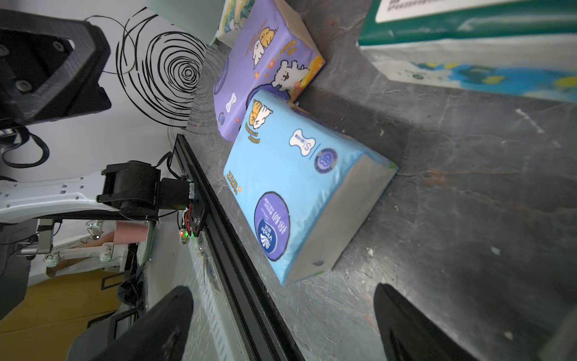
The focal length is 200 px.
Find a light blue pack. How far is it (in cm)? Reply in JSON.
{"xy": [307, 179], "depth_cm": 12.6}
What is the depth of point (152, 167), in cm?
39.3
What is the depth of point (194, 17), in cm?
41.8
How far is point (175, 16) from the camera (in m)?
0.411
